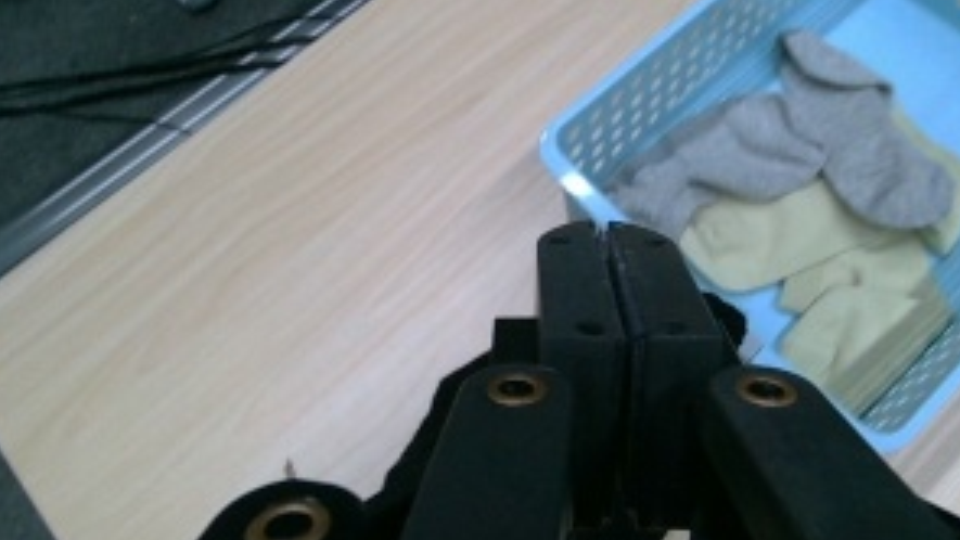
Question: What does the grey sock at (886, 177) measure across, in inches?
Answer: Roughly 2 inches.

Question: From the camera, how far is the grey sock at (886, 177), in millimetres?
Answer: The depth is 387 millimetres.

